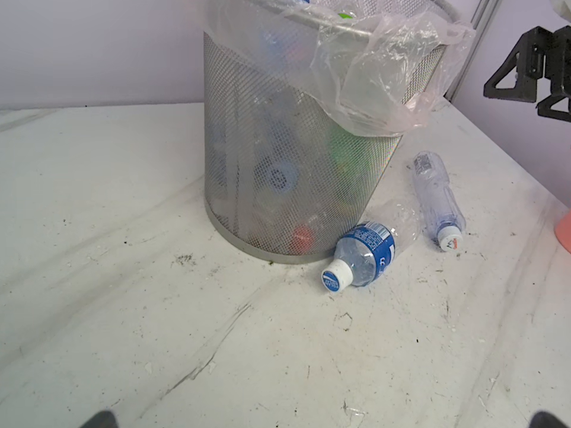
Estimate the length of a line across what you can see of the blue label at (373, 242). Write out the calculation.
Real size ≈ 5.5 cm
Opposite edges: (362, 224), (388, 265)
Size in pixels = sqrt((388 - 362)^2 + (265 - 224)^2) = 49 px
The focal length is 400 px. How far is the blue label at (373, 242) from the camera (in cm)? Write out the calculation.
Depth = focal length * real size / size in pixels = 400 * 5.5 / 49 = 44.9 cm
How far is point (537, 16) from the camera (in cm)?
83.6
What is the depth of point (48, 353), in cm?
35.7
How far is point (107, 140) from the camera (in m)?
0.568
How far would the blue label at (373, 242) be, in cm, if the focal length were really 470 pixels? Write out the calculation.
Depth = focal length * real size / size in pixels = 470 * 5.5 / 49 = 52.8 cm
